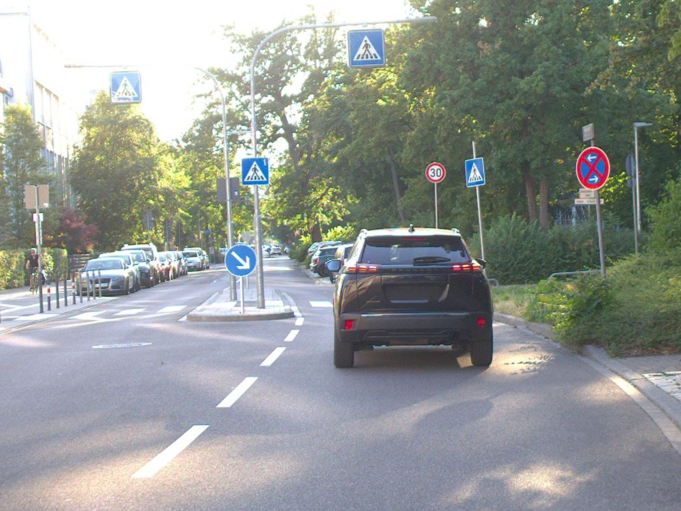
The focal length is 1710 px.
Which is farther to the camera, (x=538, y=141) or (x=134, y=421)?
(x=538, y=141)

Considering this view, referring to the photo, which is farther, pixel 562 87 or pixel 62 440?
pixel 562 87

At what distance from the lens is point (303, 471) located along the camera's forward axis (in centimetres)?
1090

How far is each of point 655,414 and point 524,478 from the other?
3.70m

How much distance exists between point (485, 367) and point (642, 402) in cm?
383

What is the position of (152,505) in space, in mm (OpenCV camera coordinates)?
(-1057, 1389, 9597)

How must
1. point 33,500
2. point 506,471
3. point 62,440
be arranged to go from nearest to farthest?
point 33,500 < point 506,471 < point 62,440

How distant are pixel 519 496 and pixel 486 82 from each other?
40.9 metres

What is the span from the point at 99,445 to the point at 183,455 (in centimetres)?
86

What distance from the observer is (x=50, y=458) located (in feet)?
38.1

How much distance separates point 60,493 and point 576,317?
1238 centimetres

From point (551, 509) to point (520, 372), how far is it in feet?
28.2

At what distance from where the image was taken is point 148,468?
1099cm

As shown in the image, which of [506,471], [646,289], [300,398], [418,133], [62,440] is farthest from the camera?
[418,133]

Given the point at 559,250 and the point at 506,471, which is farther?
the point at 559,250

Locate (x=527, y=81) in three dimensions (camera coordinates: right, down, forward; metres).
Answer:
(5.55, -5.12, 50.58)

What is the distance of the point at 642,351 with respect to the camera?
1985cm

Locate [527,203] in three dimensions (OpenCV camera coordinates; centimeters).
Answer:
(656, -183, 5969)

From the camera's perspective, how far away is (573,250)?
50456 mm

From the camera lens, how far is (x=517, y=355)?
20381 mm

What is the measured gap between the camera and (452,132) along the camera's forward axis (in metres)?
58.2

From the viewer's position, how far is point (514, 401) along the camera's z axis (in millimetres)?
15128

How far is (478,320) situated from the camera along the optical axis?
59.0 feet
